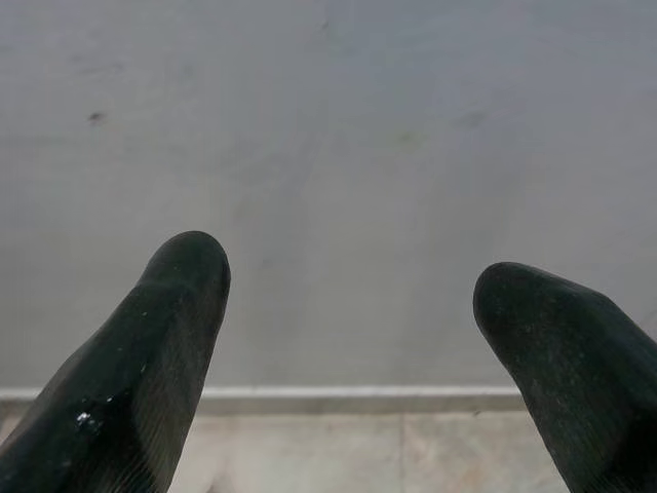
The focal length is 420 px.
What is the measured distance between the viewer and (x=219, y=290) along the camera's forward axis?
94mm

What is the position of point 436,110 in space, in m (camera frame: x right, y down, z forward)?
(0.114, -0.145, 0.442)

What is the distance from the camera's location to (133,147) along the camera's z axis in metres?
0.437

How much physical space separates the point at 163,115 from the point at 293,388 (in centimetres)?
59.9

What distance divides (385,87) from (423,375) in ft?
2.029

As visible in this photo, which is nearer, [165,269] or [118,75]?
[165,269]

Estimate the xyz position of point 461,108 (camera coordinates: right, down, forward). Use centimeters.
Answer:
(14.0, -14.8, 44.2)

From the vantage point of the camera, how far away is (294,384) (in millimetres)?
830

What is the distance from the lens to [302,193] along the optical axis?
502mm

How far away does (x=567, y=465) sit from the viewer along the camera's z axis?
0.237 ft

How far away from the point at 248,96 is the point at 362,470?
74.4 cm

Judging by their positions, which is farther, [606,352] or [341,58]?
[341,58]

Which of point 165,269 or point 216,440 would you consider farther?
point 216,440

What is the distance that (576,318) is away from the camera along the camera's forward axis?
7.2 cm

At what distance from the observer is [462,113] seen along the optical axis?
0.446m

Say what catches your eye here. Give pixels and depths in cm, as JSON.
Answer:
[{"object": "skirting", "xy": [309, 394], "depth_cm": 84.0}]

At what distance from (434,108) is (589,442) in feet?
1.377

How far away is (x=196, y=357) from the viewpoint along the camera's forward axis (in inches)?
3.11
